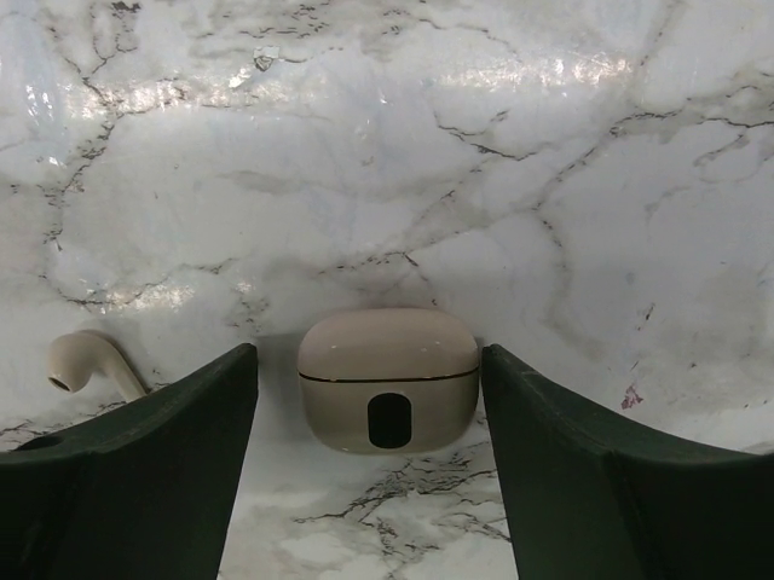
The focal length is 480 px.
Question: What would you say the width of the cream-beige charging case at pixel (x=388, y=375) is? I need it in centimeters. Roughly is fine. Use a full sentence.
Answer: For the cream-beige charging case at pixel (x=388, y=375), the width is 5 cm.

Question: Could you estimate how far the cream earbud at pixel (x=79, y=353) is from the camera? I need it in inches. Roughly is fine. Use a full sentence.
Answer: The cream earbud at pixel (x=79, y=353) has a depth from the camera of 6 in.

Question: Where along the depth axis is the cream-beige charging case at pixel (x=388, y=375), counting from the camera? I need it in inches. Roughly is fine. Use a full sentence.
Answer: Looking through the camera, the cream-beige charging case at pixel (x=388, y=375) is about 5 in away.

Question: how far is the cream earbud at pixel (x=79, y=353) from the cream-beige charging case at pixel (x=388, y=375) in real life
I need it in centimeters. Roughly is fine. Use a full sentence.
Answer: Measured point to point, the cream-beige charging case at pixel (x=388, y=375) and the cream earbud at pixel (x=79, y=353) are 9 cm apart.

